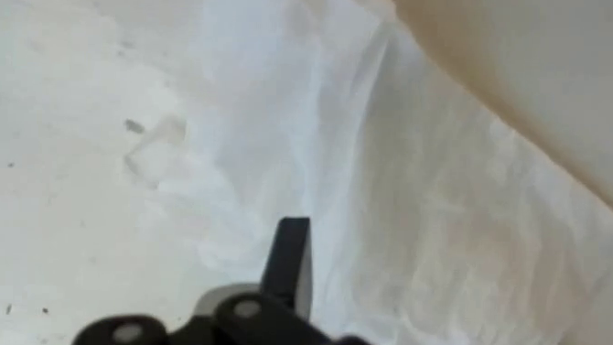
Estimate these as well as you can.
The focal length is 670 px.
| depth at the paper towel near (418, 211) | 0.215 m |
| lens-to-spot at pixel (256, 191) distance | 0.212 m |
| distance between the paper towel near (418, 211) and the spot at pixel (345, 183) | 0.036 m |
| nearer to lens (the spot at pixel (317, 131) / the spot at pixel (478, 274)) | the spot at pixel (317, 131) |
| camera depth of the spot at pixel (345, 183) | 0.190 m |
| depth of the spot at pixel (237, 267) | 0.230 m |
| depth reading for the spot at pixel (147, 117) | 0.204 m |
